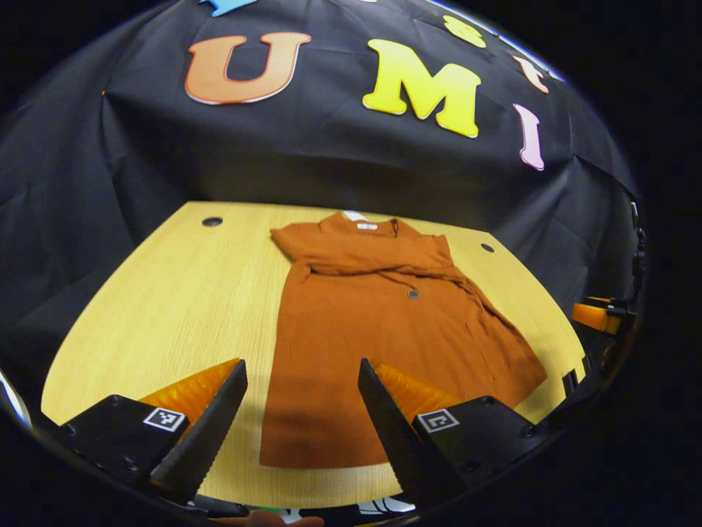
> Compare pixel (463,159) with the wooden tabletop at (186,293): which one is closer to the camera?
the wooden tabletop at (186,293)
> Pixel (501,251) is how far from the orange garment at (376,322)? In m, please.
~0.654 m
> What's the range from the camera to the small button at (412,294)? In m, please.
~0.386 m
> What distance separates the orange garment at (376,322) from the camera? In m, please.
~0.319 m
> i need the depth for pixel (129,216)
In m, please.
~0.455 m
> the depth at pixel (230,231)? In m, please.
~0.476 m
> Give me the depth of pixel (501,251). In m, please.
~0.710 m
